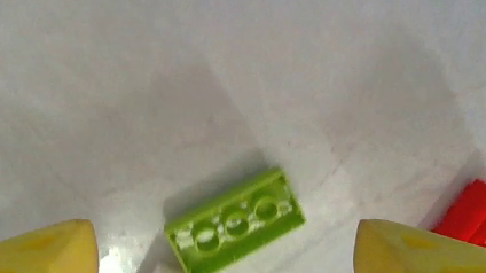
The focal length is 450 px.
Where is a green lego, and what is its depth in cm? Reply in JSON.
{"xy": [249, 216], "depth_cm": 22.4}
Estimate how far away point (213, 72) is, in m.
0.217
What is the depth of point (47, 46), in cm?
19.9
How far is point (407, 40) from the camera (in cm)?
23.6
